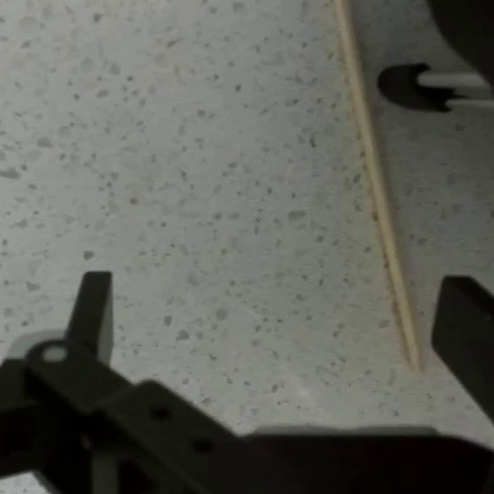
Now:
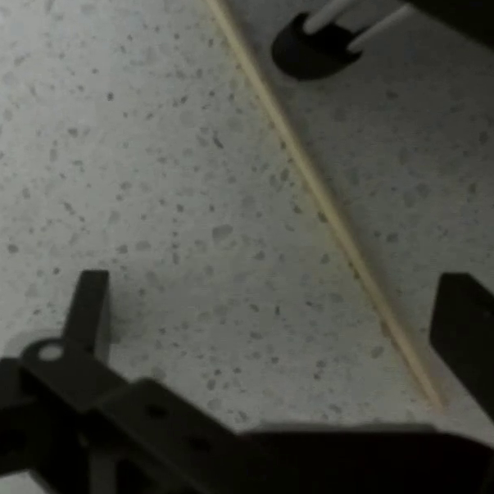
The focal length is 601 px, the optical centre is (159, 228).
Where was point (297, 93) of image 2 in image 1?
[386, 112]
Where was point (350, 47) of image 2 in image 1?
[447, 103]
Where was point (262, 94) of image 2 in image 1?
[359, 110]
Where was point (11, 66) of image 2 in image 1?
[163, 47]
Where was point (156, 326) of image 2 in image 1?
[228, 279]
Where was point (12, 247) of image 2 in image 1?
[133, 200]
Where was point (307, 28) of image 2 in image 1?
[420, 80]
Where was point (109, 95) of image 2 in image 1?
[237, 87]
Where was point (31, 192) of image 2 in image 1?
[157, 158]
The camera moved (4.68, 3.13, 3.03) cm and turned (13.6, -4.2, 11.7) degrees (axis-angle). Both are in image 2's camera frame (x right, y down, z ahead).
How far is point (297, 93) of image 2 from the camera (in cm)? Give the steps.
In image 1: (386, 112)
Lens distortion: small
With the camera's turn undone = (386, 112) rotated by (-13.6, 4.2, -11.7) degrees = (417, 206)
Disparity in x = 417 − 297 = 120 px
Pixels from centre = 417 − 159 = 258 px
Depth = (focal length × move right − pixels from centre × move ahead) ÷ disparity = (601 × 4.68 − 258 × 3.03) ÷ 120 = (2812.68 − 781.74) ÷ 120 = 2030.94 ÷ 120 = 16.9 cm
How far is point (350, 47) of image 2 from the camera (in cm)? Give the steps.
In image 1: (447, 103)
Lens distortion: small
With the camera's turn undone = (447, 103) rotated by (-13.6, 4.2, -11.7) degrees = (475, 184)
Disparity in y = 184 − 47 = 137 px
Pixels from centre = 184 − 228 = -44 px
Depth = (focal length × move down − pixels from centre × move ahead) ÷ disparity = (601 × 3.13 − (-44) × 3.03) ÷ 137 = (1881.13 − (-133.32)) ÷ 137 = 2014.45 ÷ 137 = 14.7 cm
